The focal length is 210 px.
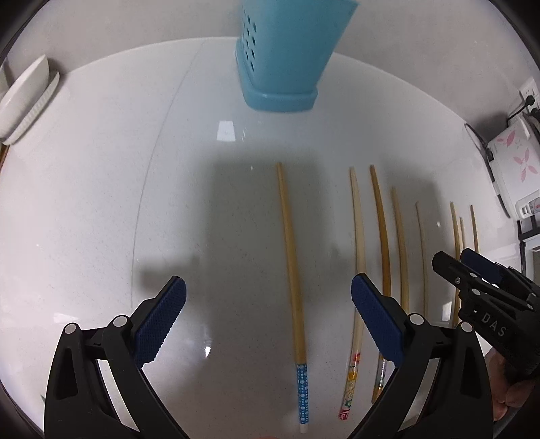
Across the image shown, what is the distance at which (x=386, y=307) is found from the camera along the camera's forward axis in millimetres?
73

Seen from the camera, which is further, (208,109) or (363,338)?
(208,109)

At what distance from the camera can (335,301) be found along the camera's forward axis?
143 mm

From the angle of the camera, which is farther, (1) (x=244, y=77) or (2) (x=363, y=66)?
(2) (x=363, y=66)

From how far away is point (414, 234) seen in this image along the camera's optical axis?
0.172 m

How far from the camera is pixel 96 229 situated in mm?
129

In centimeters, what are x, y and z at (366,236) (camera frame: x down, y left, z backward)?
(1.1, -8.2, -16.2)

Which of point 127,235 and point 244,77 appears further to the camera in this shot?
point 244,77

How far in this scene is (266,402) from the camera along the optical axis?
0.372 feet

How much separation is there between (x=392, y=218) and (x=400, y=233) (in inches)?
0.66

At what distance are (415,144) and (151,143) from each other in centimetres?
31.0

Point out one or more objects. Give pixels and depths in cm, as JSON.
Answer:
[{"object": "blue-dotted chopstick", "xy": [292, 269], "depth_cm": 14.5}]

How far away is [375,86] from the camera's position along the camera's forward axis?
23.5 cm

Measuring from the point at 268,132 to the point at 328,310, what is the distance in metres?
0.156

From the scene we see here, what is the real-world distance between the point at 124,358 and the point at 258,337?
0.100 metres

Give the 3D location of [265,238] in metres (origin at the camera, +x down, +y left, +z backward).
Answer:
(0.011, 0.002, -0.149)

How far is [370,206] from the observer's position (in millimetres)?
171

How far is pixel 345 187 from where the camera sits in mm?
171
